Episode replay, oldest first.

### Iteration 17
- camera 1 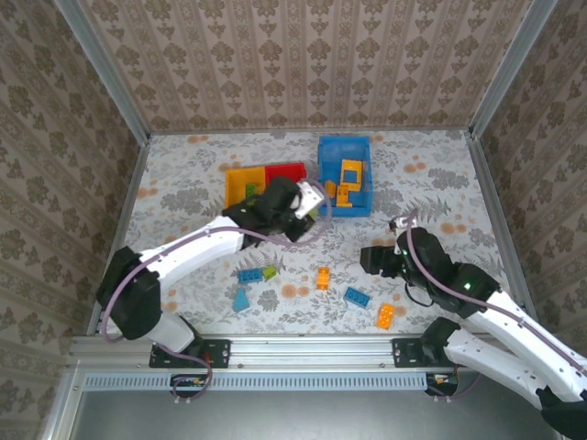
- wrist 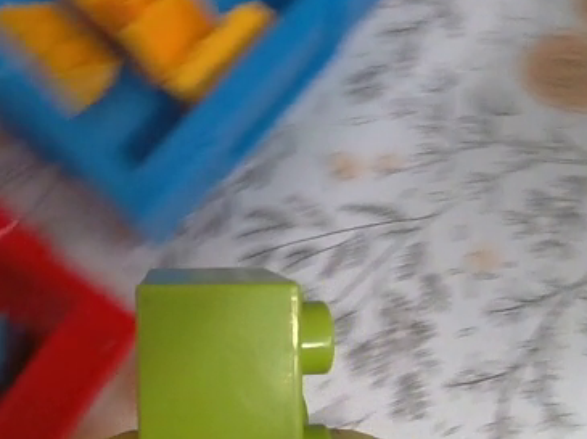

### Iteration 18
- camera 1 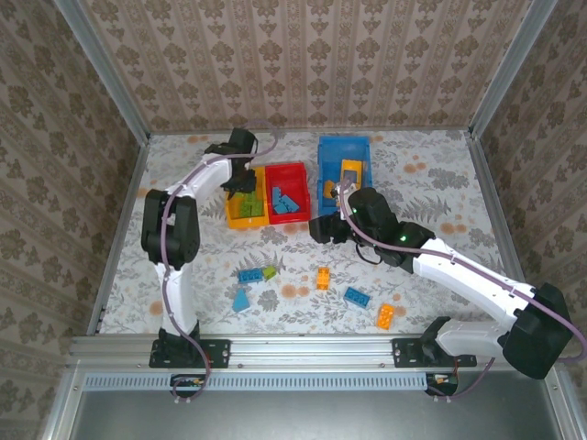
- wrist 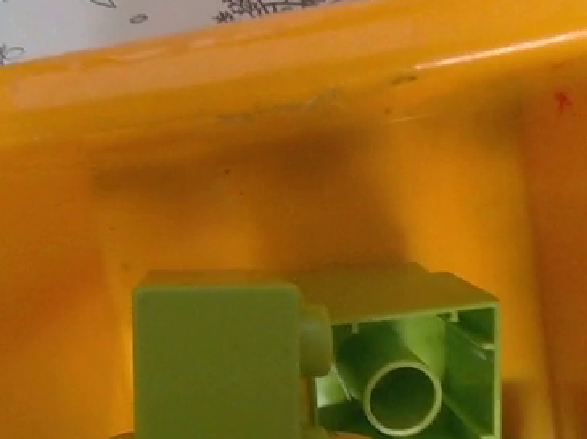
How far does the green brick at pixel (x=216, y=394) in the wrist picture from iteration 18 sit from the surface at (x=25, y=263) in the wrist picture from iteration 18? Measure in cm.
The distance is about 5.3 cm.
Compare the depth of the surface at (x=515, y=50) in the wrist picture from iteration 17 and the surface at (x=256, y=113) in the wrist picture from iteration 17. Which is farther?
It's the surface at (x=515, y=50) in the wrist picture from iteration 17.
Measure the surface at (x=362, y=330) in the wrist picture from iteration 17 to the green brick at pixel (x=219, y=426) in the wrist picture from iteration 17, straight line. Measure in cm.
They're about 18.3 cm apart.
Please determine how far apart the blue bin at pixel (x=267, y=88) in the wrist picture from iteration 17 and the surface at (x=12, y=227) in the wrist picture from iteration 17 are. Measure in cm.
Just about 10.1 cm.
